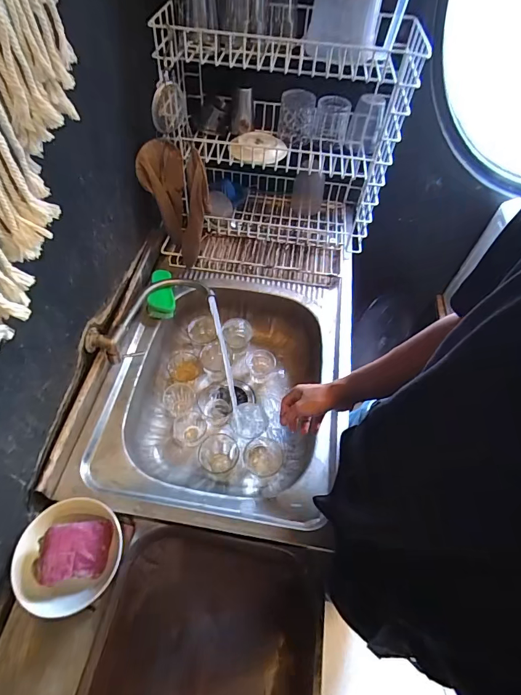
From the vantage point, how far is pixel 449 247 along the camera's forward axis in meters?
1.120

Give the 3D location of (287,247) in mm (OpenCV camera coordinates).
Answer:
(71, -264, 1006)

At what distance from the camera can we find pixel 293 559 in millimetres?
636

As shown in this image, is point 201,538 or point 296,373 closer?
point 201,538

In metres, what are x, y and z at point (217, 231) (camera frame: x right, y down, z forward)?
(-0.114, -0.309, 1.005)

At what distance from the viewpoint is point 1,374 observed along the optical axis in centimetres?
49.5

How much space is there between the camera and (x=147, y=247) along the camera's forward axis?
0.894 metres

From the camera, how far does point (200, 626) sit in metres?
0.598

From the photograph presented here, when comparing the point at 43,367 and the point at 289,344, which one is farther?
the point at 289,344

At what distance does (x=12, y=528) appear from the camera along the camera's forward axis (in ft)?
1.908

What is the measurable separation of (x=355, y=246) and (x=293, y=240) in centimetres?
16.1

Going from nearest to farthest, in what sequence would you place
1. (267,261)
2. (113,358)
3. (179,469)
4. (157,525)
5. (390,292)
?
(157,525) → (113,358) → (179,469) → (267,261) → (390,292)

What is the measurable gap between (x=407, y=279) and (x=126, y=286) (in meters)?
0.843

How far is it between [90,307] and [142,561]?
1.420ft

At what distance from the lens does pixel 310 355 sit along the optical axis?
101.9 centimetres

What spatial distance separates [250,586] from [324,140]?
3.087 ft

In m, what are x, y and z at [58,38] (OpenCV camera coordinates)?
(-0.192, -0.295, 0.351)

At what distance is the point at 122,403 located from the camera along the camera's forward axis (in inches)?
29.80

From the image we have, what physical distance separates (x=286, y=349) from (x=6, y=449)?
0.644 m

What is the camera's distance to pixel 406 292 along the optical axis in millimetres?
1260

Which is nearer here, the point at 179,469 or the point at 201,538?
the point at 201,538

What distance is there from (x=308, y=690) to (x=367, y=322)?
100.1 centimetres

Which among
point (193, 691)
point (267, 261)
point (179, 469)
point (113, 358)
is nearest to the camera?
point (193, 691)
